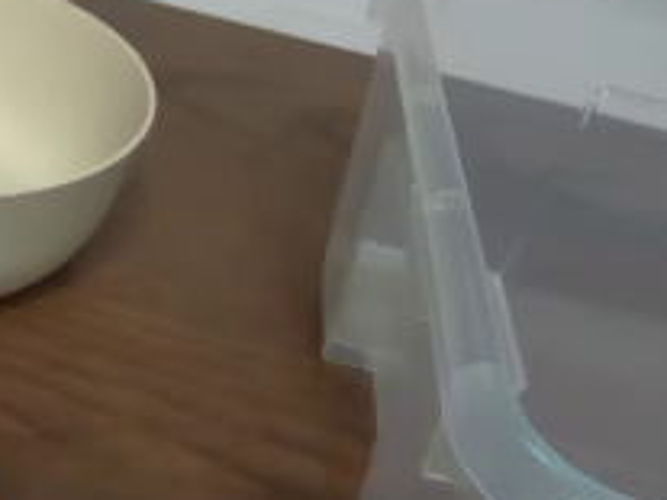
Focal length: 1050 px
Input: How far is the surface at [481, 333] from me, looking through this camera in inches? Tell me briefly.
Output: In this image, the depth of the surface at [481, 333] is roughly 7.8 inches.
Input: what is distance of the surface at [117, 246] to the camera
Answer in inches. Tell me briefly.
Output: In this image, the depth of the surface at [117, 246] is roughly 15.8 inches.
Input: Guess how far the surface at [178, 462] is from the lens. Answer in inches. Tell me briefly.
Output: The surface at [178, 462] is at a depth of 12.8 inches.
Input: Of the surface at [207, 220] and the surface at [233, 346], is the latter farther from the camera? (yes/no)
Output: No.
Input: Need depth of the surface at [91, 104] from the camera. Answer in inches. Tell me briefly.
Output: The depth of the surface at [91, 104] is 15.6 inches.
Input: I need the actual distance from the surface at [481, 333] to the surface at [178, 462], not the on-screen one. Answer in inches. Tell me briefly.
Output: Taking depth into account, the surface at [481, 333] and the surface at [178, 462] are 6.2 inches apart.
